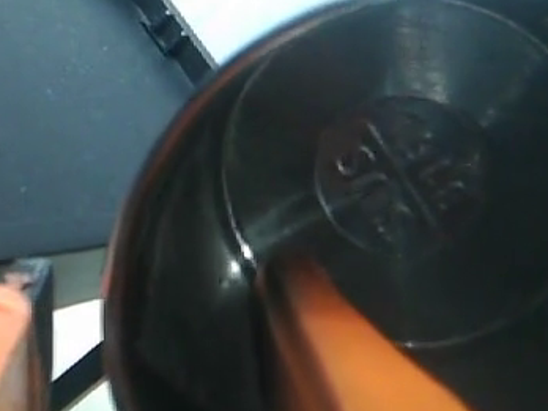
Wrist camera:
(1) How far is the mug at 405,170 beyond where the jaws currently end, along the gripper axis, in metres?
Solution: About 0.015 metres.
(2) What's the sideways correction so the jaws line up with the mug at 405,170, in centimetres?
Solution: Just about 4.0 centimetres right.
